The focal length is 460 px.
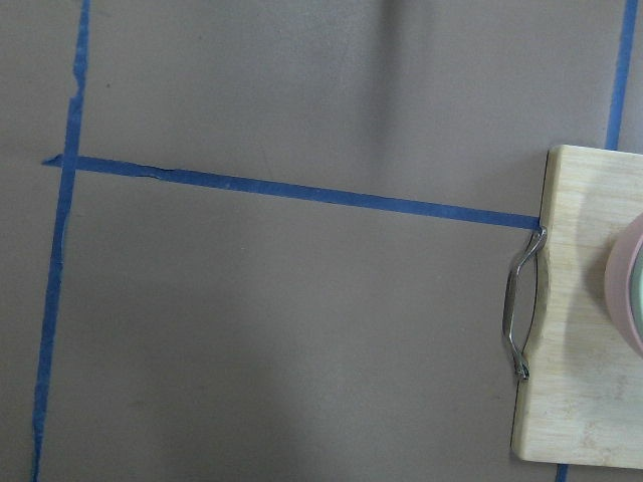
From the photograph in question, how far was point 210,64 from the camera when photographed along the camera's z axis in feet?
1.11

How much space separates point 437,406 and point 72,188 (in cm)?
31.6

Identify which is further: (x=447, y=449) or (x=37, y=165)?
(x=447, y=449)

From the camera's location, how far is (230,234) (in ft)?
1.12

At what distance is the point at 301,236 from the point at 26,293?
203 millimetres

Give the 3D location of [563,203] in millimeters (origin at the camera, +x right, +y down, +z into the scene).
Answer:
(178, -27, 344)

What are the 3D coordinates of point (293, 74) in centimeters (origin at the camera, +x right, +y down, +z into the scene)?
(-2.1, -12.1, 34.2)

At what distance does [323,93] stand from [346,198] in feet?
0.26

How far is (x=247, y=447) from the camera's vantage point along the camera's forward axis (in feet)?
1.15

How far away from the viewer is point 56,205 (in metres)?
0.33

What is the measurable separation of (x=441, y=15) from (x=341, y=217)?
0.17 m

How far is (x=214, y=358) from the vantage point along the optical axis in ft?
1.13

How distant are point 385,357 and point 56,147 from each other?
28.6 centimetres

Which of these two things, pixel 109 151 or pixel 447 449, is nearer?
pixel 109 151

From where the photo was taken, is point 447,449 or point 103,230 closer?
point 103,230

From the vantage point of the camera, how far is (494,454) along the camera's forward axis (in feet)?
1.19

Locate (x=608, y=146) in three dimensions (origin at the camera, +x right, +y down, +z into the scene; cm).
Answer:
(22.1, -7.2, 35.9)

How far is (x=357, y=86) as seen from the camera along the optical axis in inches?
13.58

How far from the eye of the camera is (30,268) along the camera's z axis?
13.18 inches

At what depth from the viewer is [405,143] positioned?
34.9cm

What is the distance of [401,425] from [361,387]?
0.143 feet
